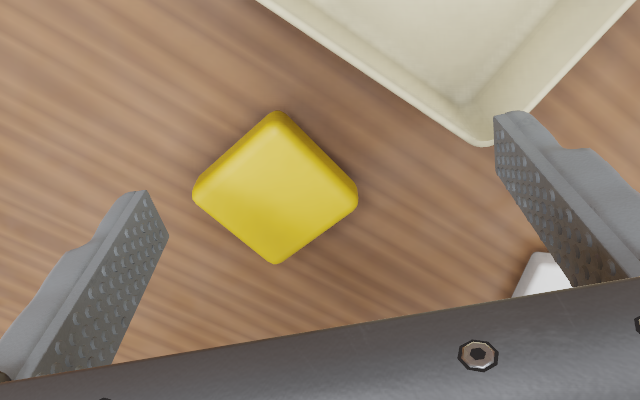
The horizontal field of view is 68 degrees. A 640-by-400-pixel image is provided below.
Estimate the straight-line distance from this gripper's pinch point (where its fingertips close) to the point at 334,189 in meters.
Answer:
0.065

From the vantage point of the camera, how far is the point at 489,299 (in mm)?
285

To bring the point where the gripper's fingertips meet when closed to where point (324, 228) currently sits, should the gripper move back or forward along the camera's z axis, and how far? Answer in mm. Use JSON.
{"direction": "forward", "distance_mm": 77}

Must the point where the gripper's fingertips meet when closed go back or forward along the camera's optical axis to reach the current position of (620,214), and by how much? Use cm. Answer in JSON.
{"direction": "back", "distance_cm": 6.2}

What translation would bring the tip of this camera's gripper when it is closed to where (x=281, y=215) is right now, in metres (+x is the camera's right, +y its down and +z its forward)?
(-0.018, 0.014, 0.072)

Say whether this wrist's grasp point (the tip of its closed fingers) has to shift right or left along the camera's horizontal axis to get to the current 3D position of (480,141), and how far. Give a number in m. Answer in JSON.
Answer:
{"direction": "right", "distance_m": 0.061}

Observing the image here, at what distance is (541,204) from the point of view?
112 millimetres

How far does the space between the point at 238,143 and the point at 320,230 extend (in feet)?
0.187

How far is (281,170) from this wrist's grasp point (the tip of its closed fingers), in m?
0.062

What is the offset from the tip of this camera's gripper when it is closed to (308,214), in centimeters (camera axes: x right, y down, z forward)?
(-0.5, 1.3, 7.2)

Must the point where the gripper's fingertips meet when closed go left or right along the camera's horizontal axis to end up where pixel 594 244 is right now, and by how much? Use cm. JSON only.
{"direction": "right", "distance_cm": 5.2}

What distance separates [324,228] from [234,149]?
0.188ft

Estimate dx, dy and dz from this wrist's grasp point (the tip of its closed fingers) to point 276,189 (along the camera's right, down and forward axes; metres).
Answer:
(-0.020, 0.002, 0.064)

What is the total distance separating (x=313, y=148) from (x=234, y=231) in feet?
0.187

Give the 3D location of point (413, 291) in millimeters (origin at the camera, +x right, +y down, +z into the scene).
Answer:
(56, 55, 281)

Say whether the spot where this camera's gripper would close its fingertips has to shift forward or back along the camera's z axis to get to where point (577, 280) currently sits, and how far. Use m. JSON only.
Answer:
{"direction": "back", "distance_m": 0.051}

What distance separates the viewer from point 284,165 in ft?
0.689

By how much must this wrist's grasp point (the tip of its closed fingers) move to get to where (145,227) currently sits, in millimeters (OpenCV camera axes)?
(-54, 15, -6)

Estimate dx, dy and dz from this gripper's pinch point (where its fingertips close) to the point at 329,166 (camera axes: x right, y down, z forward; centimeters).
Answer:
(0.5, -0.9, 6.6)

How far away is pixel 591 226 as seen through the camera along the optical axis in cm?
9.1
